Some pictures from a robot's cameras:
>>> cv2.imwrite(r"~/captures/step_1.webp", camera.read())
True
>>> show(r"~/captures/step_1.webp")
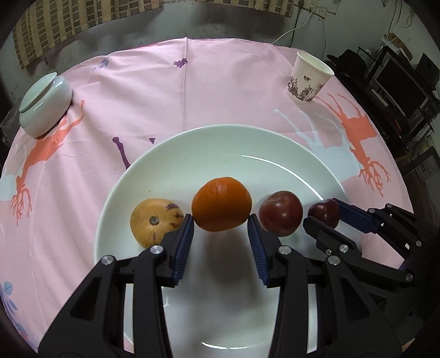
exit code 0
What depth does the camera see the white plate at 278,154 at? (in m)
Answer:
0.176 m
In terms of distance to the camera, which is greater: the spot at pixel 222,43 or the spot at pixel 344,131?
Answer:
the spot at pixel 222,43
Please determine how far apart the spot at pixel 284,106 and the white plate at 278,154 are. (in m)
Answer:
0.122 m
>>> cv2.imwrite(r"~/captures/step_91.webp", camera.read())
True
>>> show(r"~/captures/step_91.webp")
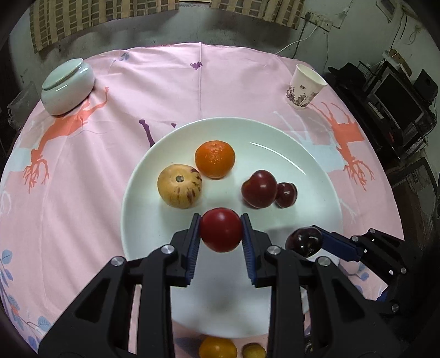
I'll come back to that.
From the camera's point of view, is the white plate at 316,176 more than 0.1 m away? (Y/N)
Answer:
Y
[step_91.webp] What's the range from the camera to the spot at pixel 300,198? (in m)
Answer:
0.206 m
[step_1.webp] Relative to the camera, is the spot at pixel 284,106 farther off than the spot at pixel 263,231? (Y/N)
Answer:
Y
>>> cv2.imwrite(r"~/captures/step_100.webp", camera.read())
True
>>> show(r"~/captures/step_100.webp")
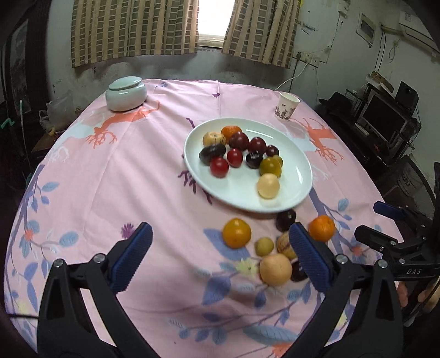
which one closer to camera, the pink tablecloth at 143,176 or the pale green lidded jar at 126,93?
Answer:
the pink tablecloth
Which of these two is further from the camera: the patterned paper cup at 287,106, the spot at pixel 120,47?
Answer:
the spot at pixel 120,47
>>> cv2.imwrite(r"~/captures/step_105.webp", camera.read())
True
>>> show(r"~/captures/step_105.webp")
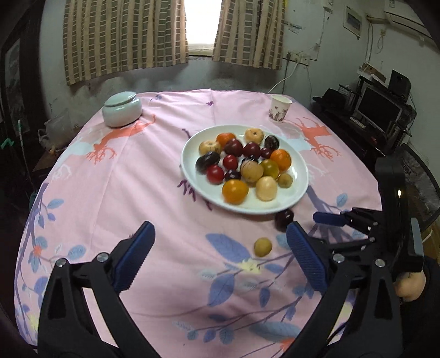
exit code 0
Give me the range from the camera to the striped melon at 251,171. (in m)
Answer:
0.278 m
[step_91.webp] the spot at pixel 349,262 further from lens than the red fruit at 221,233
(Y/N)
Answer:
Y
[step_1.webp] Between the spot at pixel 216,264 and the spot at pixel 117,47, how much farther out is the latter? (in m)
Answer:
0.445 m
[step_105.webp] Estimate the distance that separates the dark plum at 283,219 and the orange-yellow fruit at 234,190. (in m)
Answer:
0.089 m
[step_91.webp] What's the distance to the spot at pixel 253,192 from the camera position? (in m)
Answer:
0.169 m
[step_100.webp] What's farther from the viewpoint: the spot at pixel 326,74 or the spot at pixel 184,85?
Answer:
the spot at pixel 326,74
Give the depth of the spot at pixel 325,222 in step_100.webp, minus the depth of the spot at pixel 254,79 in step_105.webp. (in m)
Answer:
-0.858 m
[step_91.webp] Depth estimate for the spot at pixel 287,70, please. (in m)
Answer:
0.390 m
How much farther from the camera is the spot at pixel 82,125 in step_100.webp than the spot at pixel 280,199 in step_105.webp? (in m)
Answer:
0.060 m
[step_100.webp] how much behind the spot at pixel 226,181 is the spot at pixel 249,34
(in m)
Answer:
0.438 m
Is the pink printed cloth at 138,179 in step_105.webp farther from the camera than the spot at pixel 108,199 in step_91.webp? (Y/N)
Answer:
Y
